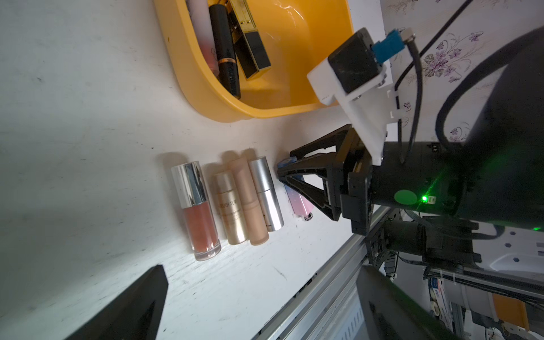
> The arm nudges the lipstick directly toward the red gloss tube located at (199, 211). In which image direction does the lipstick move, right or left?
left
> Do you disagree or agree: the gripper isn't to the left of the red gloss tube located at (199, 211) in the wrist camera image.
agree
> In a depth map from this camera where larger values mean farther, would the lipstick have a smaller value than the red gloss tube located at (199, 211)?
no
